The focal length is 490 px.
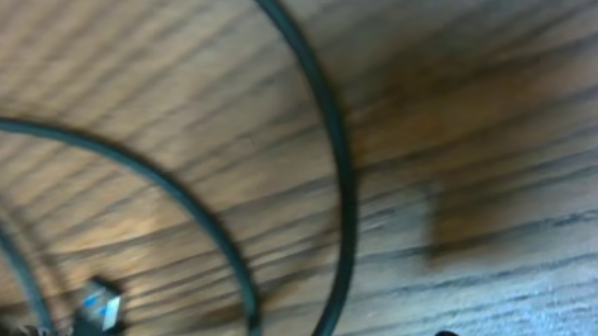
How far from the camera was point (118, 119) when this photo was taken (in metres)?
0.13

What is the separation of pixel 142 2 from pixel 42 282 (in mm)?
98

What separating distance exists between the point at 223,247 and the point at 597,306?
0.285 feet

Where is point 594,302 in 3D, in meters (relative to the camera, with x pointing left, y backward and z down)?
(-0.064, -0.112, 0.029)

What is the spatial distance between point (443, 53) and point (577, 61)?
24 mm

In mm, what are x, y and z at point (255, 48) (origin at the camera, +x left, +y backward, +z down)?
(10, -114, -28)

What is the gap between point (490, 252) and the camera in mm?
115

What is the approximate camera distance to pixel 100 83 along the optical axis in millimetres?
127

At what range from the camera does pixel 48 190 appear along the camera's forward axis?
0.14m

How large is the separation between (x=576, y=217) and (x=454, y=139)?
1.17 inches

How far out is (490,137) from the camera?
0.355 ft

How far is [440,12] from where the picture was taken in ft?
0.34

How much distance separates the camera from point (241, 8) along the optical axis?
0.11 m

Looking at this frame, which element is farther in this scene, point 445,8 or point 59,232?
point 59,232

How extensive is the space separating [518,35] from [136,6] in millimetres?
86

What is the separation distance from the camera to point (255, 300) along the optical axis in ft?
0.44

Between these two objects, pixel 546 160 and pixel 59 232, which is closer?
pixel 546 160

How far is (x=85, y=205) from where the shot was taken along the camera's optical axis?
0.457ft

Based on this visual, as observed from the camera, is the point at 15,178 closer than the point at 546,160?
No

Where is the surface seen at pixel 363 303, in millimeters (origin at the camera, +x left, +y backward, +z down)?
(-16, -126, 34)
